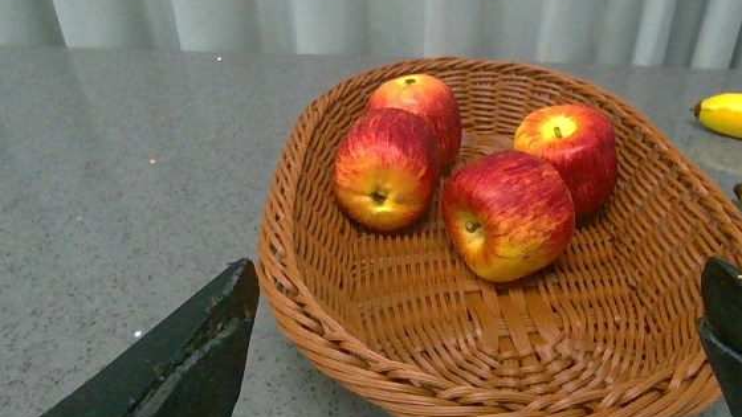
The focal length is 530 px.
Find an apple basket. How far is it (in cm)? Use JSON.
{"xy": [563, 360], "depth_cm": 24.8}
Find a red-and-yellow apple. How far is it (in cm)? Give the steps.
Location: (573, 135)
Opposite edges: (539, 109), (614, 189)
Size in the image = √((614 - 539)² + (189 - 109)²) = 110 px
Physical size ≈ 6.7 cm
Depth = focal length × physical size / size in the image = 530 × 6.7 / 110 = 32.3 cm
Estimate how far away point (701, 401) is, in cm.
16.9
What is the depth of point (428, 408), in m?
0.17
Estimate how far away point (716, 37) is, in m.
0.64
